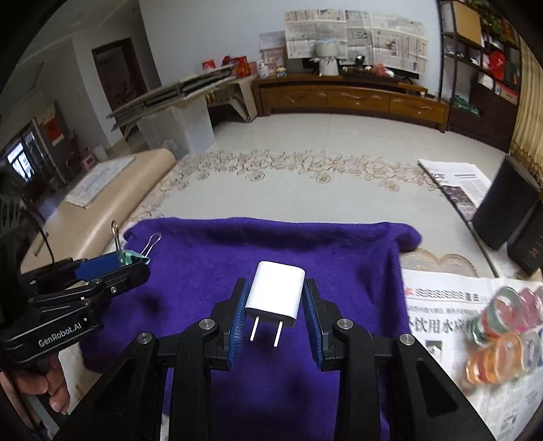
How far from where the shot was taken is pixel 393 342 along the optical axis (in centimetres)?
6.5

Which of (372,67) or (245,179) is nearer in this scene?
(245,179)

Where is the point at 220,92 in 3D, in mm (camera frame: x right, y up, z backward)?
(-528, 1333, -1618)

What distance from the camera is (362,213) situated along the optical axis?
25.7 cm

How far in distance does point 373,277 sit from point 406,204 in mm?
149

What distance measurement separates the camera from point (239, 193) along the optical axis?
0.324 metres

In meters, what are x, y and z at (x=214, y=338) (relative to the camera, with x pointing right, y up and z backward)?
(-0.023, -0.041, -0.070)

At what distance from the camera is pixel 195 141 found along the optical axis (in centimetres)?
134.8

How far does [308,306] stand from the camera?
93 millimetres

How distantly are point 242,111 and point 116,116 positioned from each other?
113.3 cm

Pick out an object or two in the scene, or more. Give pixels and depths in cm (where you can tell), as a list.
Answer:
- binder clip [130, 253]: 14.3 cm
- newspaper-covered worktop [447, 325]
- white plug adapter [275, 293]: 10.1 cm

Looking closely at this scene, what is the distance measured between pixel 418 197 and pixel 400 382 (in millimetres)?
297

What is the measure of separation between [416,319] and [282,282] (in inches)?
6.10

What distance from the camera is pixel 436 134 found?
1.271 meters

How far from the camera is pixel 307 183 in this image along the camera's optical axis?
0.314 meters

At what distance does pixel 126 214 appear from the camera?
340 millimetres

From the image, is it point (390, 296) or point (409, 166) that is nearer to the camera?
point (390, 296)

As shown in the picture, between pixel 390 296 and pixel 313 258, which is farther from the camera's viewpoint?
pixel 313 258
